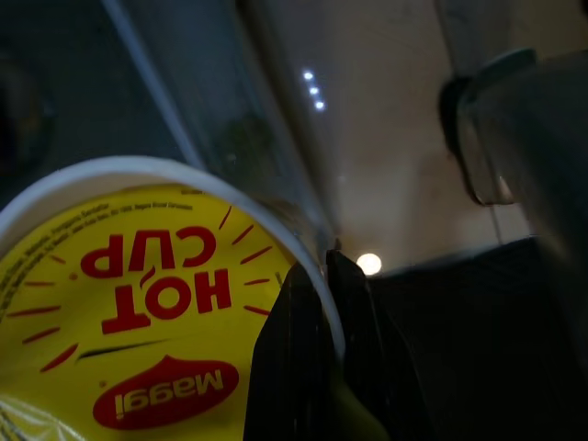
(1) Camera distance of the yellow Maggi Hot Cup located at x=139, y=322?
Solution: 10 cm.
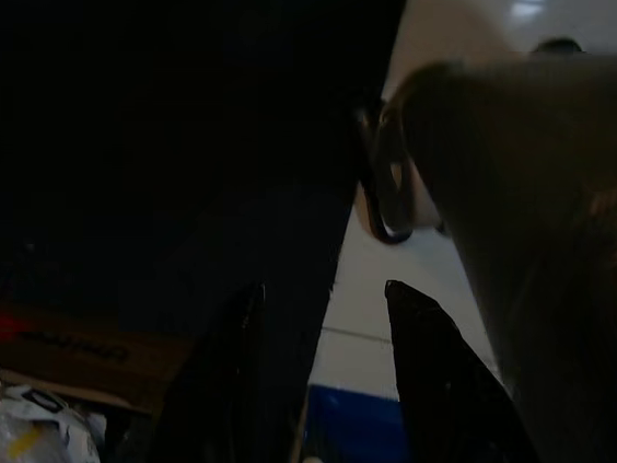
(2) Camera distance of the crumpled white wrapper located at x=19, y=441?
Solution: 43 cm.
